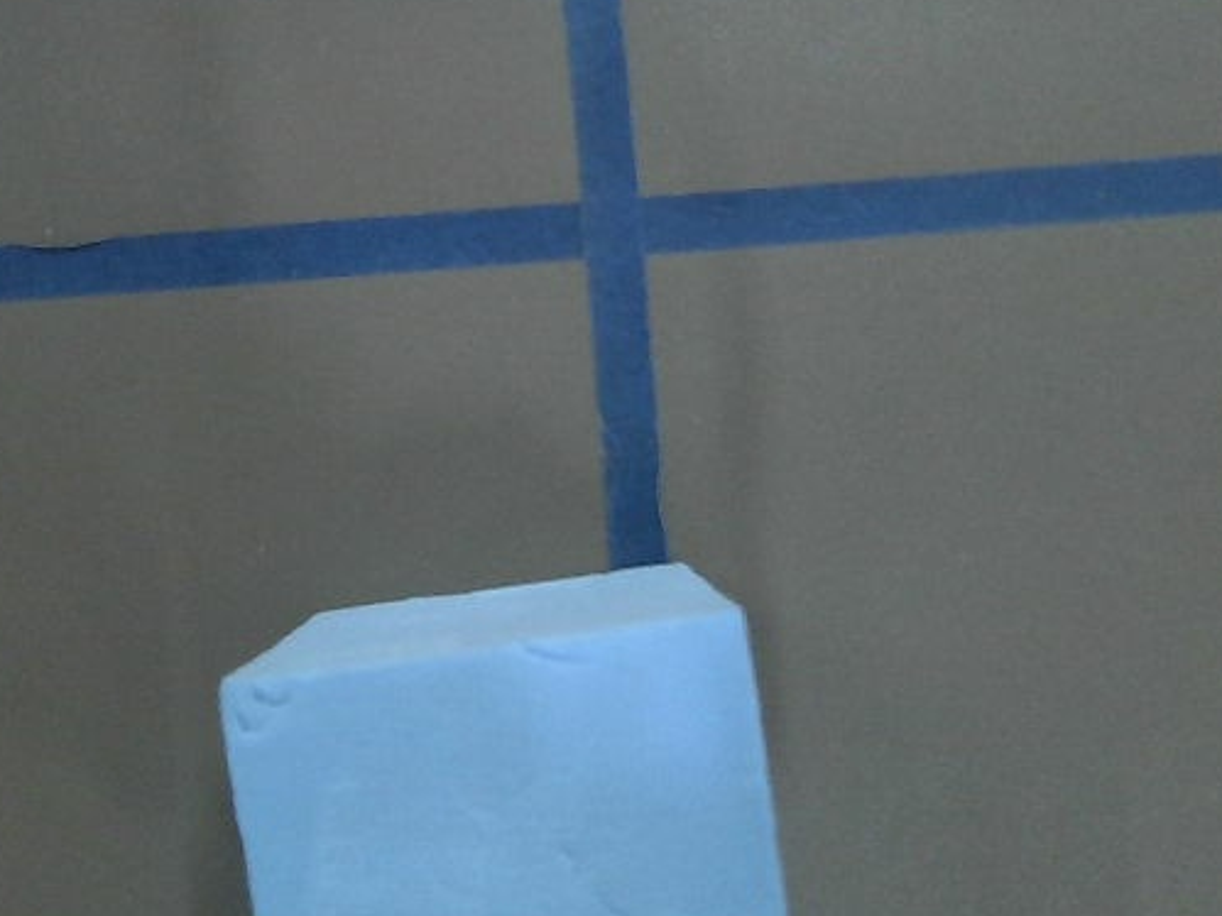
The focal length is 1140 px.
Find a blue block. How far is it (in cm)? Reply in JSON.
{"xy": [508, 765], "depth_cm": 12.9}
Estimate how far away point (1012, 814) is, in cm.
18.4
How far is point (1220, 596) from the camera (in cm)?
18.5
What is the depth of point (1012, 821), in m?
0.183
